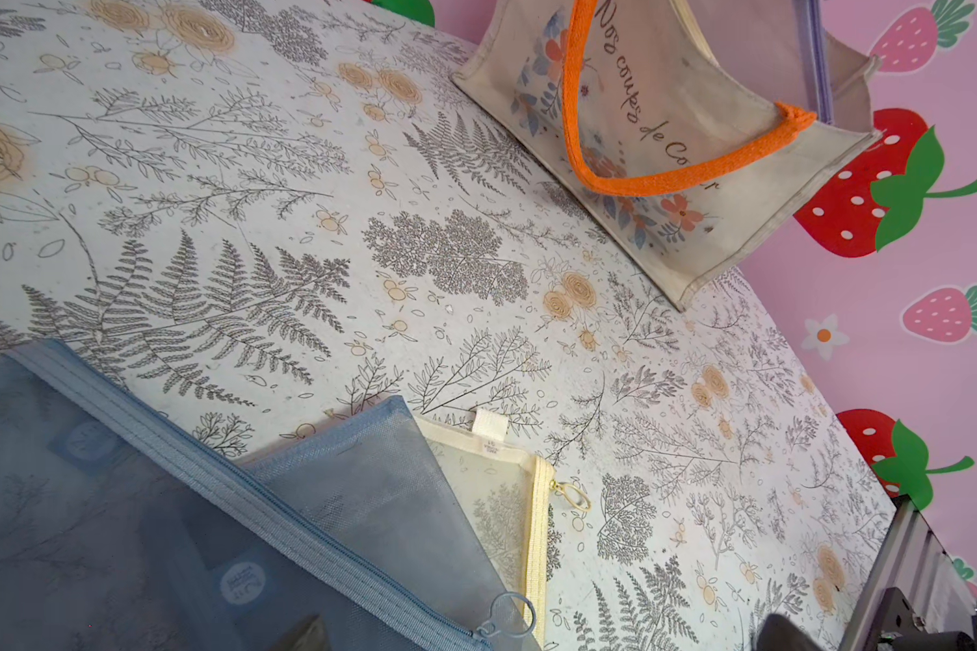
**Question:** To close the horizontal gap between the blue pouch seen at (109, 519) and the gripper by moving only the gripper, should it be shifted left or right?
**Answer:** left

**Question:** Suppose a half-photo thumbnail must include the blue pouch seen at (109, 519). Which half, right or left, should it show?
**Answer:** left

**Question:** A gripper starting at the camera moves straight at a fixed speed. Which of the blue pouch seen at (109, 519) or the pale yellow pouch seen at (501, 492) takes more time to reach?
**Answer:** the pale yellow pouch

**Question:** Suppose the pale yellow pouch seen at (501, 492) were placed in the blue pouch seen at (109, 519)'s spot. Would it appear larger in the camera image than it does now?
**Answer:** yes

